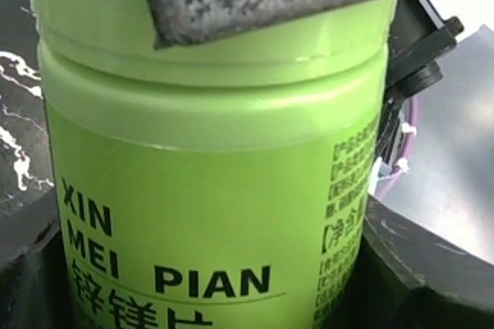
Is the green bottle positioned less than 1.6 inches from the arm's fingertips? Answer in JSON.
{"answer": false}
